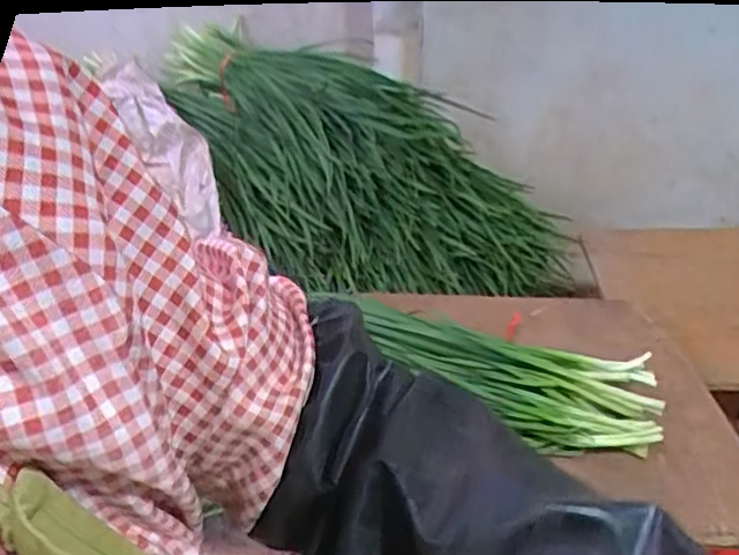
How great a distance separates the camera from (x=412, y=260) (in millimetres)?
921

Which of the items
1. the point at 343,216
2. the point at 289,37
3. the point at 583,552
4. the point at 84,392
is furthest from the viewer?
the point at 289,37

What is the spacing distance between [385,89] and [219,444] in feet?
2.476

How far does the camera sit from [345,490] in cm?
27.6

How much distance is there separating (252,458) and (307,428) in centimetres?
2.7

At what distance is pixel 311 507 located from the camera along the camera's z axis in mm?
286

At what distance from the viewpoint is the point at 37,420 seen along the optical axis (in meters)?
0.188

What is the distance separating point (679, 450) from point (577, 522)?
18.95 inches

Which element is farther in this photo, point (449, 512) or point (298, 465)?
point (298, 465)

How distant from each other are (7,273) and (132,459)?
0.218 feet

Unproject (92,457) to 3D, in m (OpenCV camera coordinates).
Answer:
(-0.081, 0.053, 0.199)

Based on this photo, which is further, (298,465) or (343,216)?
(343,216)

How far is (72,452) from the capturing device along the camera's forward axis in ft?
0.639

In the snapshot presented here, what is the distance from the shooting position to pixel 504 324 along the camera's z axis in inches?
30.94

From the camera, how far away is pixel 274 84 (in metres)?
0.954

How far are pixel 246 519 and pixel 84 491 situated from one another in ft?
0.303

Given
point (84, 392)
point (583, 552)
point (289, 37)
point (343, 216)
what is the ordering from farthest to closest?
point (289, 37) → point (343, 216) → point (583, 552) → point (84, 392)

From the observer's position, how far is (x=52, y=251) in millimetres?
193

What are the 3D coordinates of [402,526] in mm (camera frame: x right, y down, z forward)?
(13, 95, 260)

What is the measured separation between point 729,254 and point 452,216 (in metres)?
0.448

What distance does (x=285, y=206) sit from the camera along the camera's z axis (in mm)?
926

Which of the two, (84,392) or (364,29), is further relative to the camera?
(364,29)

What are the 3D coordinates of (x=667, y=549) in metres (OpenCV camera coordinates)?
(0.105, 0.095, 0.238)
